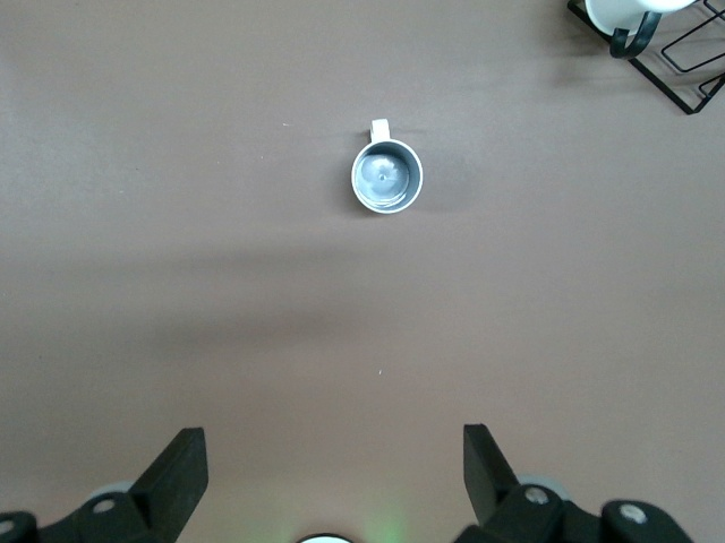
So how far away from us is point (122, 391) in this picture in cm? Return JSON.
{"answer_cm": 66.0}
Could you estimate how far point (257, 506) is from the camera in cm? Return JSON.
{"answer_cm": 70.2}
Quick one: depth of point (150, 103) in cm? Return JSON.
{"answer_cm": 57.6}
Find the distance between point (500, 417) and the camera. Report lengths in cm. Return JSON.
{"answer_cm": 67.5}
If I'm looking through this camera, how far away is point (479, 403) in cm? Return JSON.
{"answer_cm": 67.0}
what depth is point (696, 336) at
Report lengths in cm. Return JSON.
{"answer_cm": 65.2}
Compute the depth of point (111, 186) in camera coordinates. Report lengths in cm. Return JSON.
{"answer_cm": 59.8}
